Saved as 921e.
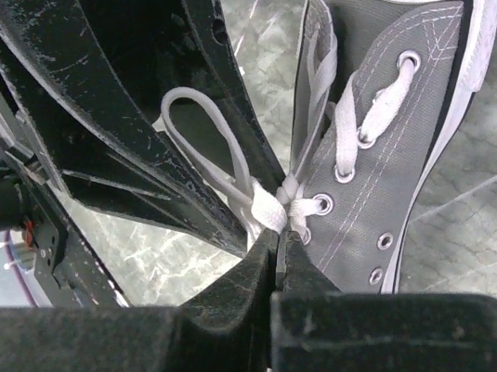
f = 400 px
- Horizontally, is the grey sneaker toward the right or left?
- Right.
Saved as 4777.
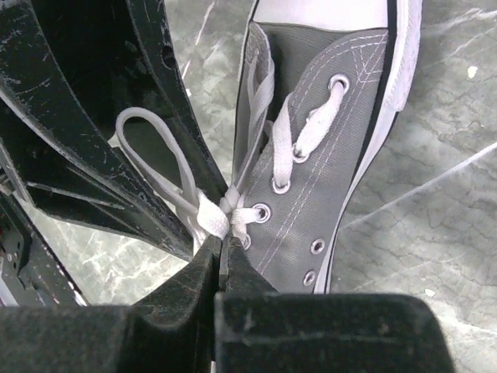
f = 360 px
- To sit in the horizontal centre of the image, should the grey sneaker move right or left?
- Left.
